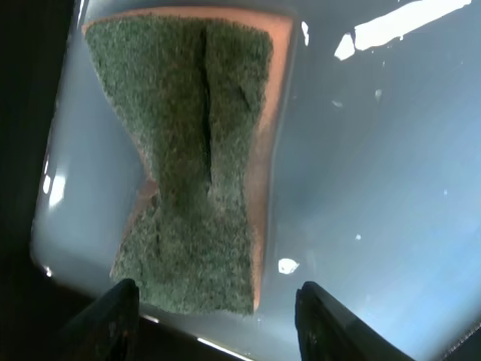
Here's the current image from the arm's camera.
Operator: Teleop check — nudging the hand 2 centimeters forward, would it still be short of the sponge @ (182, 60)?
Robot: no
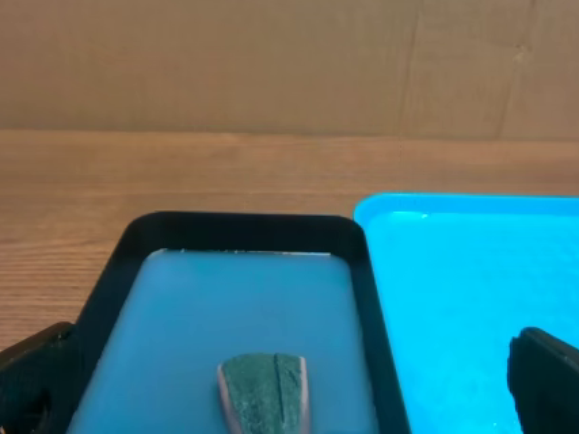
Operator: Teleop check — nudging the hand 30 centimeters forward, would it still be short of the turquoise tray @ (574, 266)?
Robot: no
